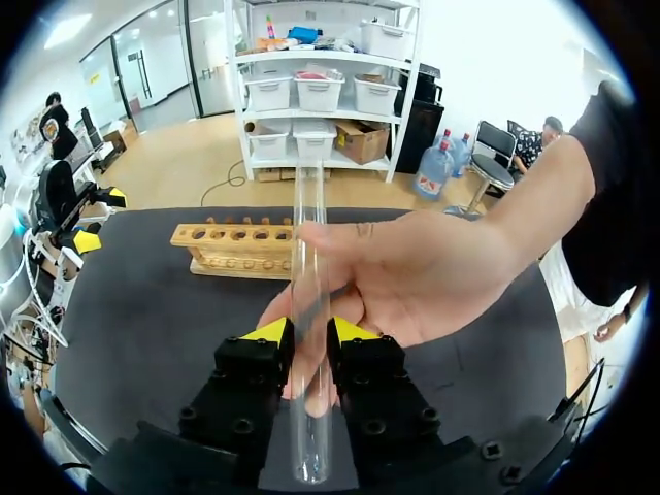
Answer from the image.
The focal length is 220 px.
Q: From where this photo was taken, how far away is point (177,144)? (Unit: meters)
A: I'd estimate 2.191 meters.
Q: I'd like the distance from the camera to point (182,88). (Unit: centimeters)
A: It's about 296.4 centimeters away.
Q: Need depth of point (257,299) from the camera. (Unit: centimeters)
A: It's about 30.5 centimeters away.
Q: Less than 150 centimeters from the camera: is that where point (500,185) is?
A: Yes.
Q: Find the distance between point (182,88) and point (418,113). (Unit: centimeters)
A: Roughly 440.5 centimeters.
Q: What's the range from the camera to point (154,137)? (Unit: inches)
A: Its depth is about 96.1 inches.
